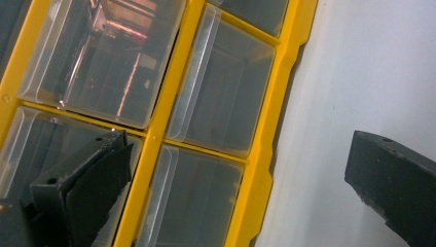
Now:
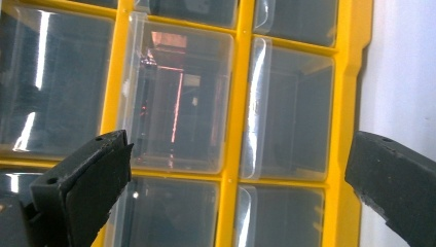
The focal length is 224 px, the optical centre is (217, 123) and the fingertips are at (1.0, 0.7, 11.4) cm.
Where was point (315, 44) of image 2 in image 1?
[261, 30]
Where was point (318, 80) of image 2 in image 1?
[259, 68]
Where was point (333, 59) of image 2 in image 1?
[275, 49]
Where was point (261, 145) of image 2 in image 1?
[192, 108]
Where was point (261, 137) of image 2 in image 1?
[193, 100]
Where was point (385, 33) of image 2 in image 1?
[318, 35]
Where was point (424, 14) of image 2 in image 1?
[347, 23]
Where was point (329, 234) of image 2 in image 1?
[240, 206]
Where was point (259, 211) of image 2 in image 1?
[177, 174]
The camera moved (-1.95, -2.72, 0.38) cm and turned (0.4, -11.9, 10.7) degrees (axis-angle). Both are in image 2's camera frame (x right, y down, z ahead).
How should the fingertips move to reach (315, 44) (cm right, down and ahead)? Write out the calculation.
Same point in image 1: (261, 30)
Lens distortion: small
Without the rotation = (261, 30) rotated by (-0.4, 11.9, -10.7) degrees = (292, 15)
Parallax in y = 15 − 44 = -29 px
Pixels from centre = 15 − 123 = -108 px
Depth = (focal length × move down − pixels from centre × move ahead) / parallax = (224 × (-2.72) − (-108) × 0.38) / (-29) = (-609.28 − (-41.04)) / (-29) = -568.24 / (-29) = 19.6 cm
Right of the camera = (x − centre x) × depth / focal length = (315 − 217) × 19.6 / 224 = 8.6 cm
Down from the camera = (y − centre y) × depth / focal length = (44 − 123) × 19.6 / 224 = -6.9 cm
Offset = (right, down, depth) − fingertips = (8.6, -6.9, 19.6) − (1.0, 0.7, 11.4) = (7.6, -7.6, 8.2) cm
Would the fingertips close on that exact spot? no
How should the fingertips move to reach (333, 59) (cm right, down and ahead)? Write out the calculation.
Same point in image 1: (275, 49)
Lens distortion: small
Without the rotation = (275, 49) rotated by (-0.4, 11.9, -10.7) degrees = (311, 31)
Parallax in y = 31 − 59 = -28 px
Pixels from centre = 31 − 123 = -92 px
Depth = (focal length × move down − pixels from centre × move ahead) / parallax = (224 × (-2.72) − (-92) × 0.38) / (-28) = (-609.28 − (-34.96)) / (-28) = -574.32 / (-28) = 20.5 cm
Right of the camera = (x − centre x) × depth / focal length = (333 − 217) × 20.5 / 224 = 10.6 cm
Down from the camera = (y − centre y) × depth / focal length = (59 − 123) × 20.5 / 224 = -5.9 cm
Offset = (right, down, depth) − fingertips = (10.6, -5.9, 20.5) − (1.0, 0.7, 11.4) = (9.6, -6.6, 9.1) cm
Would the fingertips close on that exact spot? no
